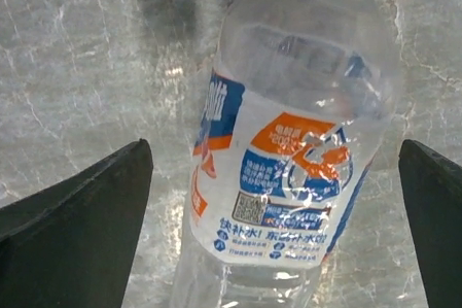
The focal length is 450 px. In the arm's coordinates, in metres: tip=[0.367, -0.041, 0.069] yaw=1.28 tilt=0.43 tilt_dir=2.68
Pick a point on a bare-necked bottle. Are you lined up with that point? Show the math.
Bare-necked bottle: at (291, 146)
Spot straight below the gripper: (274, 151)
Gap right in the picture ≈ 0.005 m
Gap up in the picture ≈ 0.008 m
Picture right, in the arm's axes = (cos(yaw), sin(yaw)) = (cos(1.28), sin(1.28)) = (0.287, 0.958)
Picture up, in the arm's axes = (-sin(yaw), cos(yaw)) = (-0.958, 0.287)
Move = gap right × picture right + gap up × picture up = 0.005 × (0.287, 0.958) + 0.008 × (-0.958, 0.287) = (-0.006, 0.007) m
Goal = tip + move = (0.367, -0.041) + (-0.006, 0.007) = (0.361, -0.034) m
Distance to move = √((-0.006)² + 0.007²) = 0.009 m
Lined up (within 0.02 m)? 0.009 < 0.02, so yes
